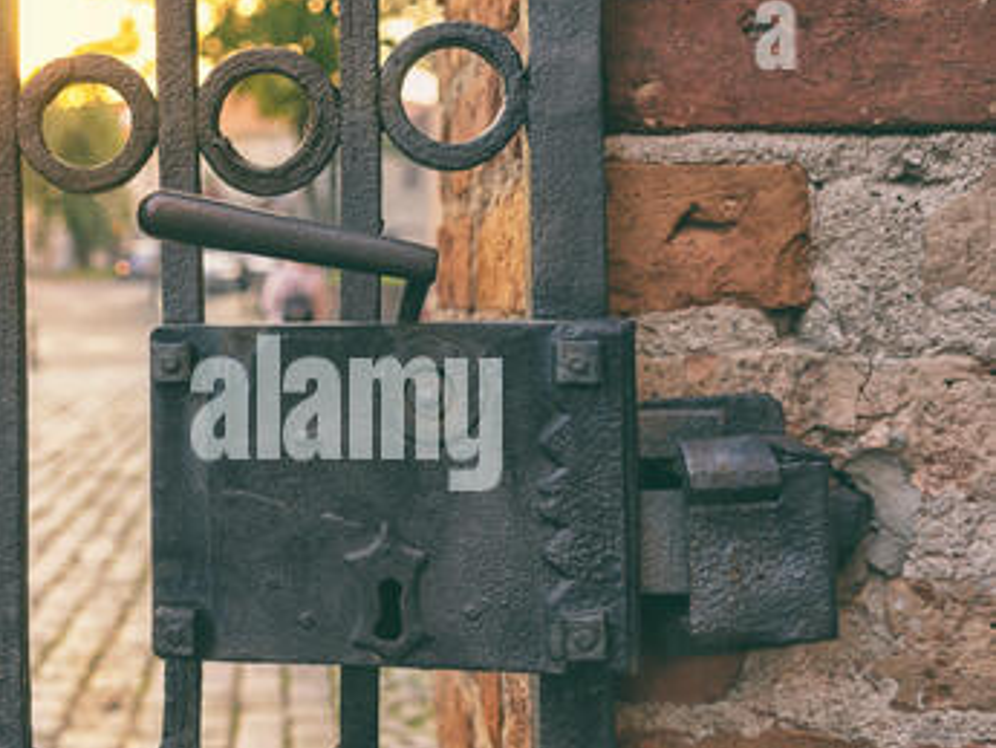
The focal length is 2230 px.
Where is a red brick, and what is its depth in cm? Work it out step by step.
Pixel: (708, 235)
Opposite edges: (610, 235), (809, 235)
Apparent size = 809 - 610 = 199 px
Real size ≈ 10.7 cm
Depth = focal length · real size / apparent size = 2230 · 10.7 / 199 = 119.9 cm
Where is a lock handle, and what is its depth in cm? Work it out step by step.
Pixel: (290, 241)
Opposite edges: (140, 206), (434, 275)
Apparent size = √((434 - 140)² + (275 - 206)²) = 302 px
Real size ≈ 15.2 cm
Depth = focal length · real size / apparent size = 2230 · 15.2 / 302 = 112.2 cm
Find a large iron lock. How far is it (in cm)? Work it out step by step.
Pixel: (448, 518)
Opposite edges: (154, 431), (835, 558)
Apparent size = √((835 - 154)² + (558 - 431)²) = 693 px
Real size ≈ 35.6 cm
Depth = focal length · real size / apparent size = 2230 · 35.6 / 693 = 114.6 cm
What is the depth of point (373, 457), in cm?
115.3
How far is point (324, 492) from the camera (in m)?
1.158
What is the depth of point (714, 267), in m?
1.196
